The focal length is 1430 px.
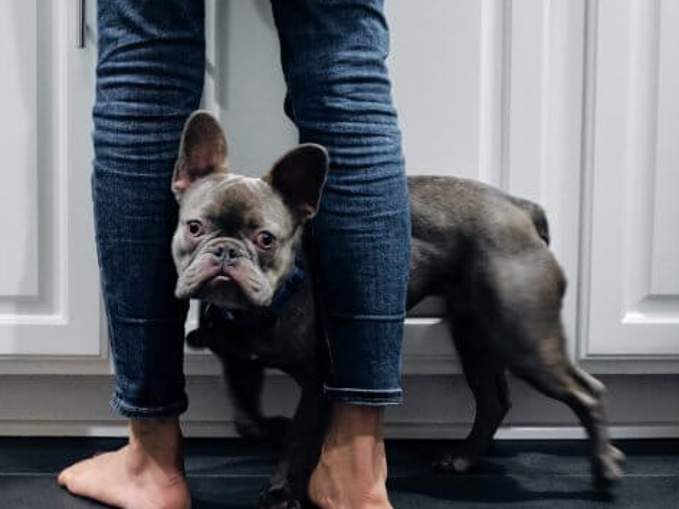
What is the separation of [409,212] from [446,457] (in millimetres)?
372

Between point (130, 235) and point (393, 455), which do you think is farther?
point (393, 455)

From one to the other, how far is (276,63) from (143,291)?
39cm

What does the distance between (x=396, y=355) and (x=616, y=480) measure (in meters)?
0.36

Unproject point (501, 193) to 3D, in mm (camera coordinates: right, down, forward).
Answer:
(192, -73, 1721)

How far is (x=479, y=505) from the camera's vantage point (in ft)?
5.46

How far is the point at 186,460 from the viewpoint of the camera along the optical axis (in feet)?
5.97

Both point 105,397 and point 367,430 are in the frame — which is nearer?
point 367,430

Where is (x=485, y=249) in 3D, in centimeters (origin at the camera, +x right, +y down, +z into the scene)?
(17, -1, 167)

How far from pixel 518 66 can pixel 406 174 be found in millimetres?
244

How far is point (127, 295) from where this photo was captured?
1520 mm

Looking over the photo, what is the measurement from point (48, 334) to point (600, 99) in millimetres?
756

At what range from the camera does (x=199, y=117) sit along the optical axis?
4.79 ft

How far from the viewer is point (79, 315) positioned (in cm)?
181

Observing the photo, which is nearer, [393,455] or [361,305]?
[361,305]

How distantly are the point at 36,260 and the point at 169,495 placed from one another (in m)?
0.39

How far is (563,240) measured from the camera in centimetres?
184

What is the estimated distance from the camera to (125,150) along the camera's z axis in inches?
59.2

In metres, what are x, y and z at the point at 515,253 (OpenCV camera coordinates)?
(0.20, 0.00, 1.67)

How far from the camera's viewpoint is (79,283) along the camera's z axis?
1.80m

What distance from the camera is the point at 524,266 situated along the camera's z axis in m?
1.66
